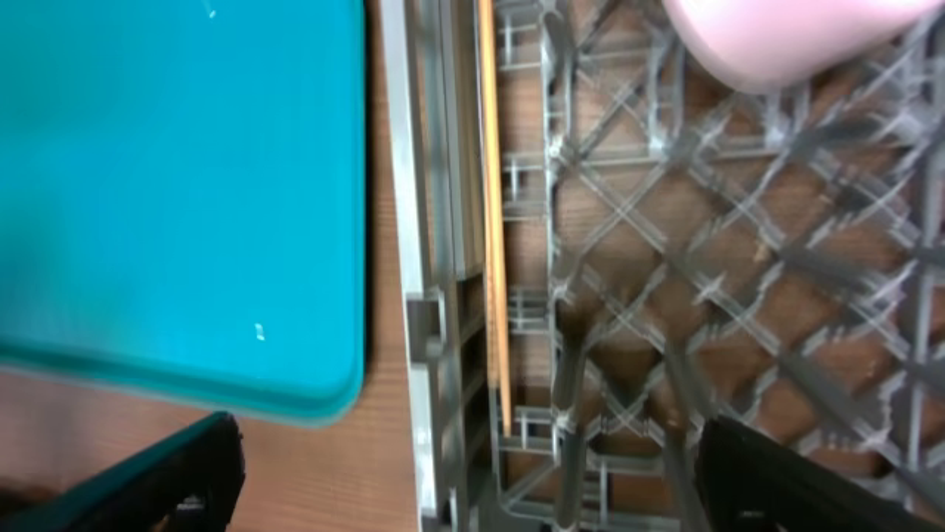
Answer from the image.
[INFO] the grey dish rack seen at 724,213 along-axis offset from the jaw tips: 6.4 in.
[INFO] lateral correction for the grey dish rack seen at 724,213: 5.1 in right.
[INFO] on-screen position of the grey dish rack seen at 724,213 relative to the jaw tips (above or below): Above.
